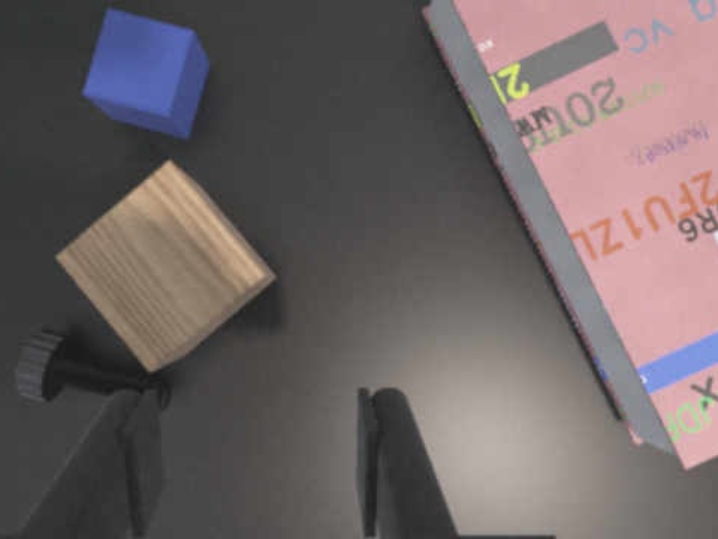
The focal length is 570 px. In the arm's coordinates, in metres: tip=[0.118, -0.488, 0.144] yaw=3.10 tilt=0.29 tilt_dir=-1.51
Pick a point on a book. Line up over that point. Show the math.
Book: pixel (640, 190)
Spot straight below the gripper: (284, 375)
Error right in the picture ≈ 0.113 m
Error up in the picture ≈ 0.061 m
Picture right, in the arm's axes = (cos(yaw), sin(yaw)) = (cos(3.10), sin(3.10)) = (-0.999, 0.042)
Picture up, in the arm's axes = (-sin(yaw), cos(yaw)) = (-0.042, -0.999)
Move = error right × picture right + error up × picture up = 0.113 × (-0.999, 0.042) + 0.061 × (-0.042, -0.999) = (-0.115, -0.056) m
Goal = tip + move = (0.118, -0.488) + (-0.115, -0.056) = (0.003, -0.544) m
Length of the move = √((-0.115)² + (-0.056)²) = 0.128 m
Lined up to begin with (within 0.02 m)? 0.128 ≥ 0.02, so no
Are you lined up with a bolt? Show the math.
Bolt: pixel (59, 369)
Spot straight below the gripper: (284, 375)
Error right in the picture ≈ -0.076 m
Error up in the picture ≈ 0.005 m
Picture right, in the arm's axes = (cos(yaw), sin(yaw)) = (cos(3.10), sin(3.10)) = (-0.999, 0.042)
Picture up, in the arm's axes = (-sin(yaw), cos(yaw)) = (-0.042, -0.999)
Move = error right × picture right + error up × picture up = -0.076 × (-0.999, 0.042) + 0.005 × (-0.042, -0.999) = (0.076, -0.008) m
Goal = tip + move = (0.118, -0.488) + (0.076, -0.008) = (0.194, -0.496) m
Length of the move = √(0.076² + (-0.008)²) = 0.076 m
Lined up (within 0.02 m)? 0.076 ≥ 0.02, so no
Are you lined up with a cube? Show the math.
Cube: pixel (165, 267)
Spot straight below the gripper: (284, 375)
Error right in the picture ≈ -0.032 m
Error up in the picture ≈ 0.038 m
Picture right, in the arm's axes = (cos(yaw), sin(yaw)) = (cos(3.10), sin(3.10)) = (-0.999, 0.042)
Picture up, in the arm's axes = (-sin(yaw), cos(yaw)) = (-0.042, -0.999)
Move = error right × picture right + error up × picture up = -0.032 × (-0.999, 0.042) + 0.038 × (-0.042, -0.999) = (0.030, -0.039) m
Goal = tip + move = (0.118, -0.488) + (0.030, -0.039) = (0.148, -0.527) m
Length of the move = √(0.030² + (-0.039)²) = 0.049 m
Lined up (within 0.02 m)? 0.049 ≥ 0.02, so no
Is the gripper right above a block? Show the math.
Block: pixel (147, 74)
Spot straight below the gripper: (284, 375)
Error right in the picture ≈ -0.042 m
Error up in the picture ≈ 0.101 m
Picture right, in the arm's axes = (cos(yaw), sin(yaw)) = (cos(3.10), sin(3.10)) = (-0.999, 0.042)
Picture up, in the arm's axes = (-sin(yaw), cos(yaw)) = (-0.042, -0.999)
Move = error right × picture right + error up × picture up = -0.042 × (-0.999, 0.042) + 0.101 × (-0.042, -0.999) = (0.038, -0.103) m
Goal = tip + move = (0.118, -0.488) + (0.038, -0.103) = (0.156, -0.591) m
Length of the move = √(0.038² + (-0.103)²) = 0.110 m
Lined up (within 0.02 m)? 0.110 ≥ 0.02, so no
